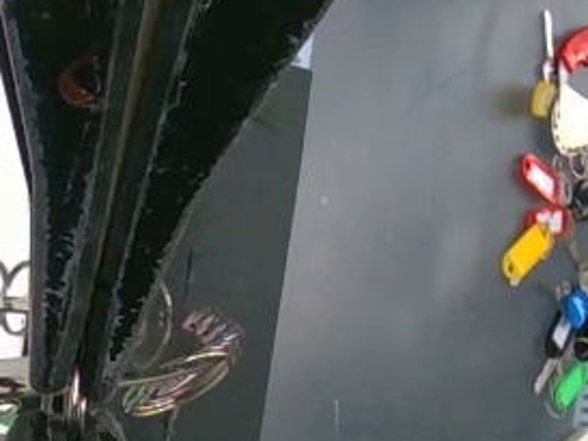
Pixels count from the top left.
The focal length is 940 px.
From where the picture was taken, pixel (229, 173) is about 49 cm away.
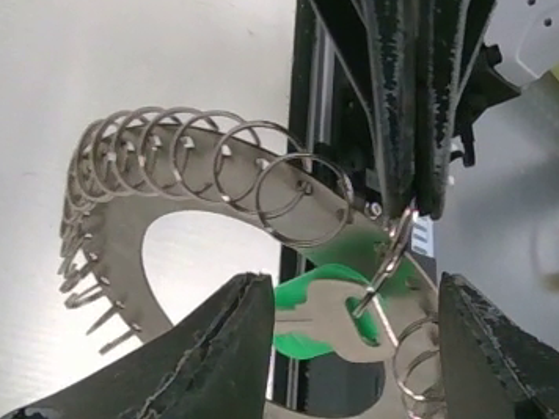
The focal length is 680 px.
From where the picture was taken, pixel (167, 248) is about 42 cm away.
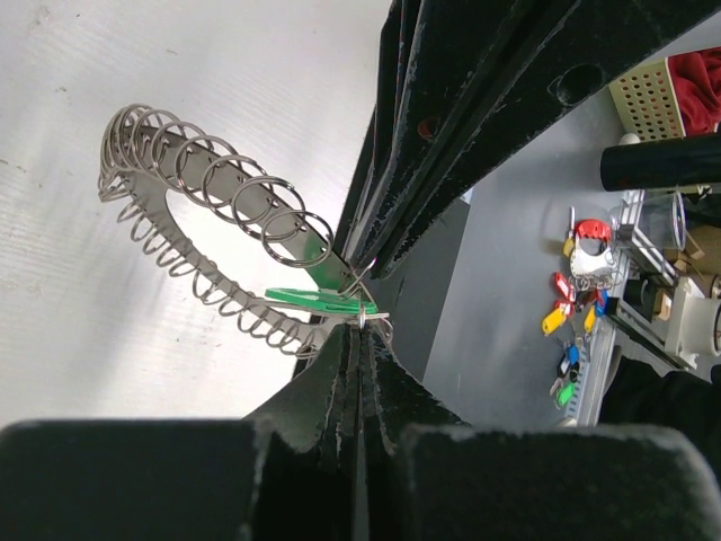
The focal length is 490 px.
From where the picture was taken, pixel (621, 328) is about 81 cm away.
